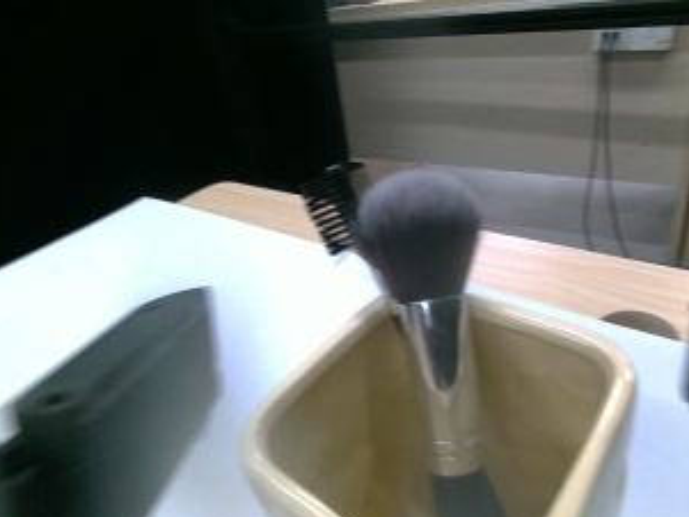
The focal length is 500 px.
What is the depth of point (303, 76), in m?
1.270
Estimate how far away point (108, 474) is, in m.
0.060
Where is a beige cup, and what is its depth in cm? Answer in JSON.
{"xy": [333, 440], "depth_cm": 15.4}
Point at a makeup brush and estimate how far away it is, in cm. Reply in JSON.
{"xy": [417, 234], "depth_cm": 13.4}
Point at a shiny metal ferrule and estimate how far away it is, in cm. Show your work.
Location: (433, 321)
Edges: (429, 299), (455, 474)
Apparent size = √((455 − 429)² + (474 − 299)²) = 177 px
Actual size ≈ 4.9 cm
Distance = focal length × actual size ÷ apparent size = 500 × 4.9 ÷ 177 = 13.8 cm
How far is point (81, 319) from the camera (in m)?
0.384
